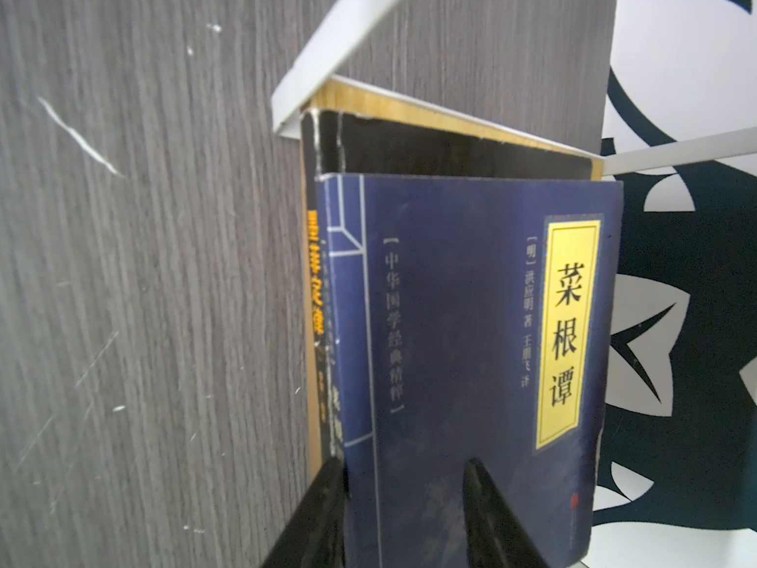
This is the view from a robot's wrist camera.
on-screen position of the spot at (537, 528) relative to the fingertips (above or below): below
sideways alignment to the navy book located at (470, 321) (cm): right by 2.1
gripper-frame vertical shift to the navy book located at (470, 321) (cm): up by 2.8
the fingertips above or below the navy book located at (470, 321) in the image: below
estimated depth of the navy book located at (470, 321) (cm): 11.0
